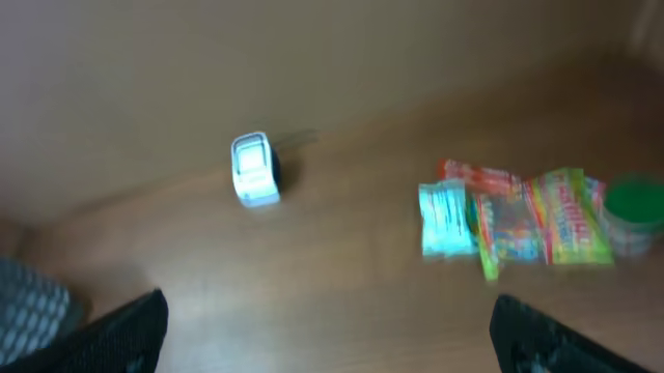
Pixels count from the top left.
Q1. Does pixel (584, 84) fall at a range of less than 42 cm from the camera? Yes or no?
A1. No.

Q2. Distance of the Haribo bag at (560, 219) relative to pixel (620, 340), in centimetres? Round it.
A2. 17 cm.

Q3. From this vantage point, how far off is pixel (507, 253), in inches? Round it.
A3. 20 in.

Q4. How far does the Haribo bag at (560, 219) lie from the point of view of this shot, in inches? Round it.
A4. 20 in.

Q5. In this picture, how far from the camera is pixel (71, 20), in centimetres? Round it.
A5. 57 cm.

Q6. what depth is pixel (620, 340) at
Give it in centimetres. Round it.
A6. 41 cm.

